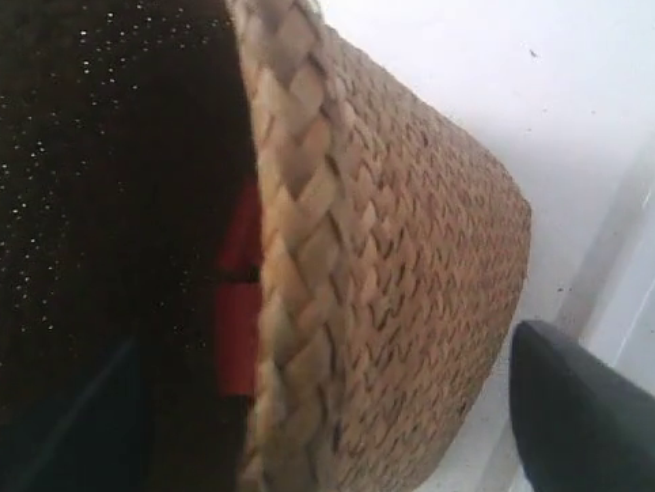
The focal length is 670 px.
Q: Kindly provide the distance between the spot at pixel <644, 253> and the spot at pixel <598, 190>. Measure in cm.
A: 3.4 cm
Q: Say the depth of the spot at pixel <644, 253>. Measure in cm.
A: 30.3 cm
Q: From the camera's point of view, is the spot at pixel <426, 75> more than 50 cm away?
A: no
